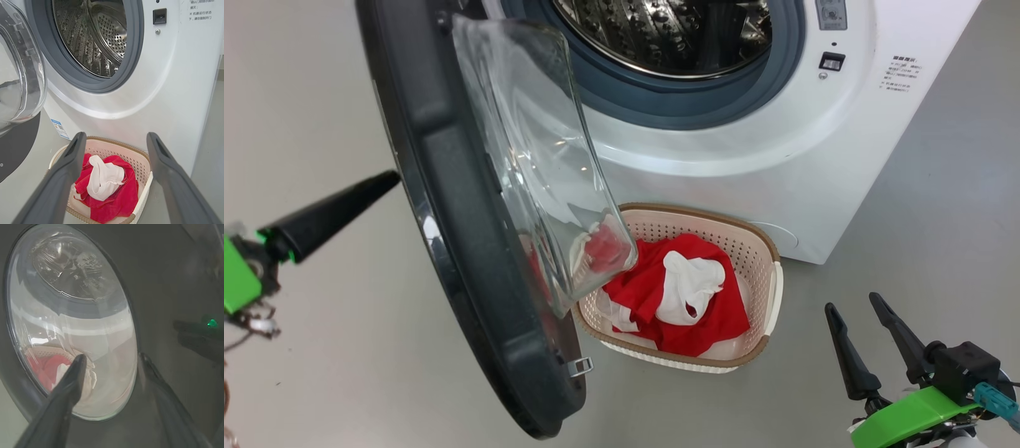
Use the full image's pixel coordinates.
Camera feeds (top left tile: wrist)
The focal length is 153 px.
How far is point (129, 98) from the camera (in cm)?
40.0
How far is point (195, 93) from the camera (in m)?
0.280
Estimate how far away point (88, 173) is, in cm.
47.7
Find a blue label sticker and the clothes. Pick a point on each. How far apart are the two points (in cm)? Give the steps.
Blue label sticker: at (58, 127), depth ≈ 72.9 cm
Clothes: at (105, 183), depth ≈ 42.9 cm
Offset across the image ≈ 27.7 cm
Depth offset = 72.9 - 42.9 = 30.0 cm
Straight-line distance = √(offset across the image² + depth offset²) = √(27.7² + 30.0²) = 40.8 cm
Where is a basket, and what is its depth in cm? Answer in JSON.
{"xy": [136, 162], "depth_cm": 49.7}
